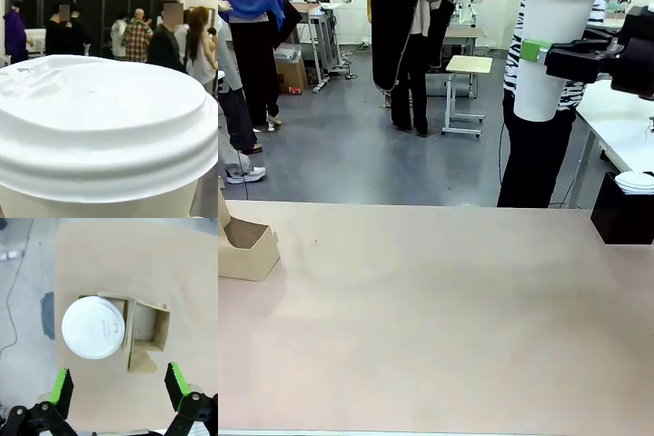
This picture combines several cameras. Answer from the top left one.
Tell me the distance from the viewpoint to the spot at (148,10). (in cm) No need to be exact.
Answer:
Estimated at 772 cm.
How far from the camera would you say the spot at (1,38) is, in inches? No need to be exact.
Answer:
239 in, roughly.
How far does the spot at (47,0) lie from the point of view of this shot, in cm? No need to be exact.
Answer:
About 631 cm from the camera.
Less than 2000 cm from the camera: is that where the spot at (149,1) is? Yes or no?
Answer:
Yes
